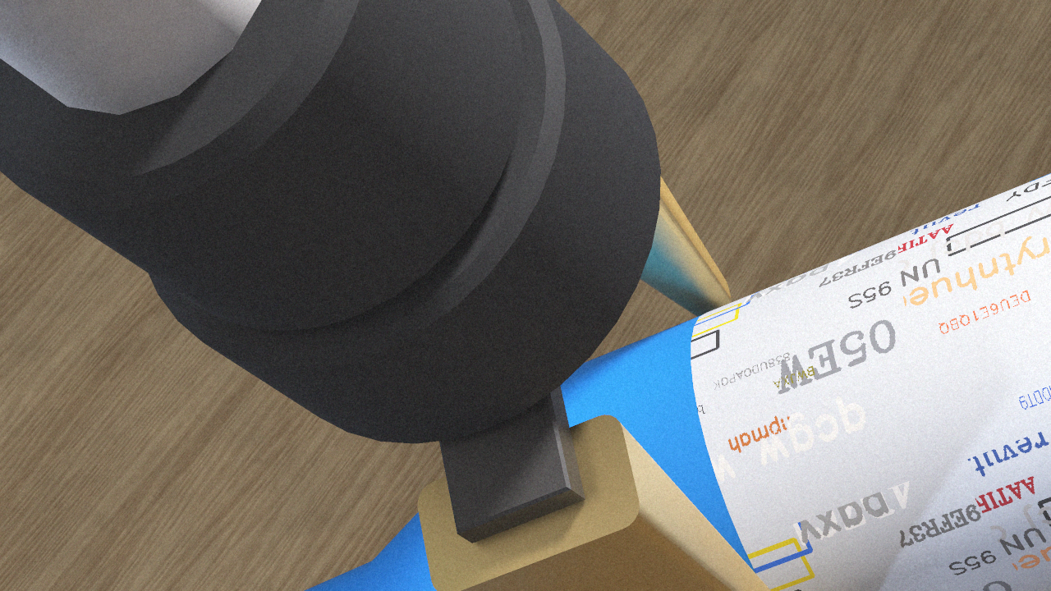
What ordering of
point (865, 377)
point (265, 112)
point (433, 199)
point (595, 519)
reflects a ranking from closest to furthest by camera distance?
point (265, 112) → point (433, 199) → point (595, 519) → point (865, 377)

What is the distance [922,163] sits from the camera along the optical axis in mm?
2266

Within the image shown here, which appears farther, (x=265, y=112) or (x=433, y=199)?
(x=433, y=199)

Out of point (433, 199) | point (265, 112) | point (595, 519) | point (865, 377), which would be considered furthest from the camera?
point (865, 377)

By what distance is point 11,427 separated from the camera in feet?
6.915

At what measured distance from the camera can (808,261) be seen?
2.195 metres

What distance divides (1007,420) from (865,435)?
1.03 inches

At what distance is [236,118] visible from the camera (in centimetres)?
35.7

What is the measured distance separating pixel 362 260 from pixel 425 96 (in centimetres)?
2.6

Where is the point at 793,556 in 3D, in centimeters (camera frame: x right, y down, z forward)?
(5.0, 4.9, 52.2)

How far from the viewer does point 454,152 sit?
38.4cm

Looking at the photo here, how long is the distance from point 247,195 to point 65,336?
1836mm

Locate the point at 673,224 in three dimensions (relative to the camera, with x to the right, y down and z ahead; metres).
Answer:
(0.029, -0.014, 0.537)

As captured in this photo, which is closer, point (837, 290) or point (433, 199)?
point (433, 199)

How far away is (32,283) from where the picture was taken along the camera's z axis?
221.2 centimetres

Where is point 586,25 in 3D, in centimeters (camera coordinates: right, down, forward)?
(5.3, -23.3, 240.1)

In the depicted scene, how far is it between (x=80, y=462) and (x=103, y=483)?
0.029 metres

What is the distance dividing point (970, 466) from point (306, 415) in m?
1.615

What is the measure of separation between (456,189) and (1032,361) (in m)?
0.157

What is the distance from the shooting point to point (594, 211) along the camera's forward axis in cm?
40.9

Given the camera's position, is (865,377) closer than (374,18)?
No

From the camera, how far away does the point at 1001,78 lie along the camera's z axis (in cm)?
233.3

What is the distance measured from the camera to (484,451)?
42.8cm
